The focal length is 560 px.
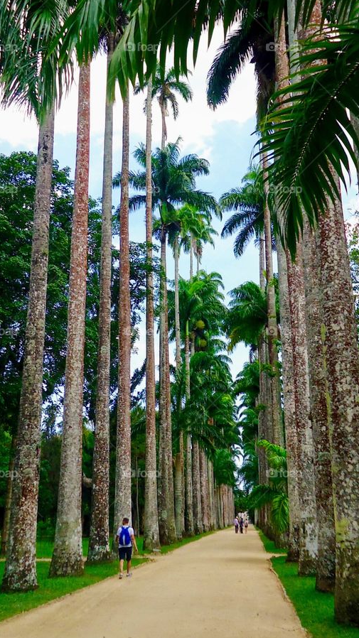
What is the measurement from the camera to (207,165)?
36447 millimetres

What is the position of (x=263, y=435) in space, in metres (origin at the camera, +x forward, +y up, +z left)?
(39.74, -8.08, -5.86)

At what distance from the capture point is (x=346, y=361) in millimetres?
8429

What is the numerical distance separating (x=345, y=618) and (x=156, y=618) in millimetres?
3077

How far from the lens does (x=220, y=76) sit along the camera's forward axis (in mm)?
22590

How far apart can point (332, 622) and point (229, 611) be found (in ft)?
7.97

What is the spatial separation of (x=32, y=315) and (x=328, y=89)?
10716 millimetres

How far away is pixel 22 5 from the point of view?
745 cm

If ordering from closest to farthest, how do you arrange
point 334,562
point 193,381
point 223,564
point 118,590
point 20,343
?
1. point 334,562
2. point 118,590
3. point 223,564
4. point 20,343
5. point 193,381

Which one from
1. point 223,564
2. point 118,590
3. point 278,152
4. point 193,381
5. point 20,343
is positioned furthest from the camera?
point 193,381

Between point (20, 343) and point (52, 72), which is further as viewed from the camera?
point (20, 343)

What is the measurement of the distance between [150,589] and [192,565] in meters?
5.86

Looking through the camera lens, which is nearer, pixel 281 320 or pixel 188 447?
pixel 281 320

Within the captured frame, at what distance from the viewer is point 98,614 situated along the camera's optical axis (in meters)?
9.65

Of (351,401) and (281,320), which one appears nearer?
(351,401)

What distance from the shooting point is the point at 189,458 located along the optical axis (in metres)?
42.3

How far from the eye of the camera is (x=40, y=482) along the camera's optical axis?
161 ft

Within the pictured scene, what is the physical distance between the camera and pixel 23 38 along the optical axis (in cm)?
804

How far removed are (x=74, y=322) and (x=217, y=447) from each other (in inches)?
1335

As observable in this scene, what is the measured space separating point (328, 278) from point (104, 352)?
11.4 metres

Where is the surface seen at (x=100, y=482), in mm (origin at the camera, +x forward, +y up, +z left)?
(18225, -5190, 2506)

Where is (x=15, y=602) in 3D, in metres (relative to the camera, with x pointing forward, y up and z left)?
(10.87, -5.31, 3.07)

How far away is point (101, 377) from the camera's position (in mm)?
19074
